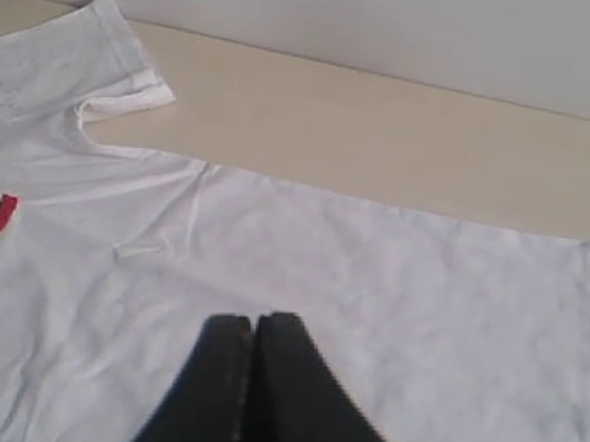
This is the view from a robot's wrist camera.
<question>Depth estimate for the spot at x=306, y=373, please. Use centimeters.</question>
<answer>9.9</answer>
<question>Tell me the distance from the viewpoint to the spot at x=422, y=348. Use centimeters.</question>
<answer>50.1</answer>
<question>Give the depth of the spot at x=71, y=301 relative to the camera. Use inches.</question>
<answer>20.5</answer>
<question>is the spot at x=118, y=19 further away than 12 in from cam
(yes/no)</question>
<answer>yes</answer>
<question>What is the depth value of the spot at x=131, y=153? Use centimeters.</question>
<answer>60.9</answer>
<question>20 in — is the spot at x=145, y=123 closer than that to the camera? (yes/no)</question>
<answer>no</answer>
